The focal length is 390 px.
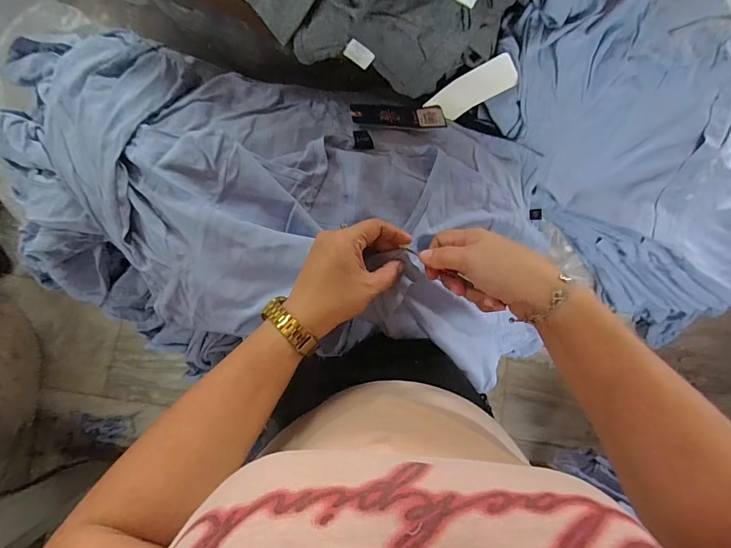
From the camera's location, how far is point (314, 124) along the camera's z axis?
463 mm

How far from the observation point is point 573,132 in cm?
54.3

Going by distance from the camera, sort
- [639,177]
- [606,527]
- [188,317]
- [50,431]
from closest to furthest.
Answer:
[606,527]
[188,317]
[639,177]
[50,431]

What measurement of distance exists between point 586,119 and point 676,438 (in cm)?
44.4

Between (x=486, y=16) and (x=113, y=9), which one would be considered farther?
(x=113, y=9)

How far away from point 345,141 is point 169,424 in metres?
0.33

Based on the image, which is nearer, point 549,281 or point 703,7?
point 549,281

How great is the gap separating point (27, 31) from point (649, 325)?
52.94 inches

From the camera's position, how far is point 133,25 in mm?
529

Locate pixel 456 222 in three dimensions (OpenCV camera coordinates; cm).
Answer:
(10.9, -6.2, 46.8)

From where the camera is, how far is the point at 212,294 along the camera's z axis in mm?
407

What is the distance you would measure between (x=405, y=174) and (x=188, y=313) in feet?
0.96

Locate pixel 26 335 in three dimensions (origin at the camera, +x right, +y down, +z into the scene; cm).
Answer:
(-102.2, 18.5, 118.3)

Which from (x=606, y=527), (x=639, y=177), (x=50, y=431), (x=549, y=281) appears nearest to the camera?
(x=606, y=527)

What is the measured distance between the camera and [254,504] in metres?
0.18

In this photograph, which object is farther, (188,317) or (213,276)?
(188,317)

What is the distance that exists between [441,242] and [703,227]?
594mm

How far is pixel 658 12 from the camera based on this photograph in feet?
1.59

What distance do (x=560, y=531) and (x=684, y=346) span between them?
1676 millimetres

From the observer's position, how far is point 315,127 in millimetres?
460

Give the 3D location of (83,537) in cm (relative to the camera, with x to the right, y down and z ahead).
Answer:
(-17.1, 15.9, 23.8)

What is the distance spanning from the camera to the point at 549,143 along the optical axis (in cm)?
54.1

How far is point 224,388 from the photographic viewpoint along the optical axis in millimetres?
286
